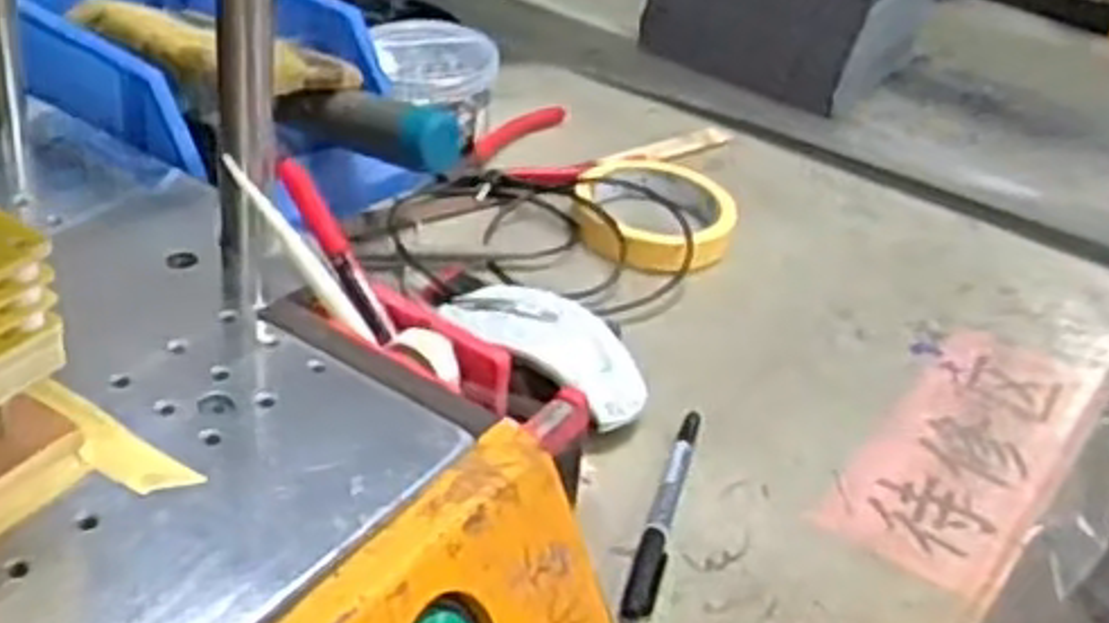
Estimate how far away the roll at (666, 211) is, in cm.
78.6
